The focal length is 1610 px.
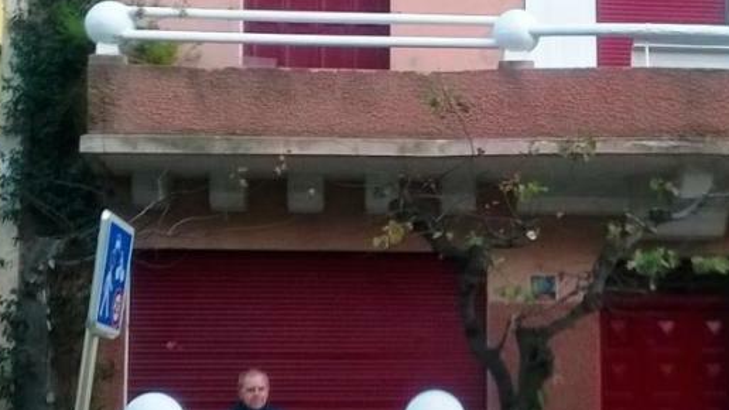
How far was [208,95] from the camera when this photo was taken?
1180 cm

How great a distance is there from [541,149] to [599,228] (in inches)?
64.8

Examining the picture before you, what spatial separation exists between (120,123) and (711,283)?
4.99 meters

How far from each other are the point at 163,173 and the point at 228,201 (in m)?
0.55

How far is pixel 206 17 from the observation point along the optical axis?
12036 mm

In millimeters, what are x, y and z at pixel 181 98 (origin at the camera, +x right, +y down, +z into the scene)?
(-1296, -763, 11796)

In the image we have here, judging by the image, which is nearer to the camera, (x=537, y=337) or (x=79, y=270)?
(x=537, y=337)

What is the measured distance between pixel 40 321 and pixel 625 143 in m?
4.68

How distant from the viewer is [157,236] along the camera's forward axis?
1283 cm

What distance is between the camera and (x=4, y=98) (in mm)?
13283

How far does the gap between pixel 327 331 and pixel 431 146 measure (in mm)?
2122

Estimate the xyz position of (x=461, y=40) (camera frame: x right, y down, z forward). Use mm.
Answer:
(720, -1224, 11989)

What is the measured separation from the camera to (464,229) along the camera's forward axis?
1244 centimetres

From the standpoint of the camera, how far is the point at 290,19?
39.3ft

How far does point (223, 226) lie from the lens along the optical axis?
42.3 ft

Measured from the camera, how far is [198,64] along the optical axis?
1302cm

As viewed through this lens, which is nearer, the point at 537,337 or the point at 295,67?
the point at 537,337

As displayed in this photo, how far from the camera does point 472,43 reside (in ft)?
38.8

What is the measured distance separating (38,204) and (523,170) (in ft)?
12.5

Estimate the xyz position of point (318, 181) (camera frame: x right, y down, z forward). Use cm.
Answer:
(-34, -18, 1248)

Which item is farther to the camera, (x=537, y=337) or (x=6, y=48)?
(x=6, y=48)
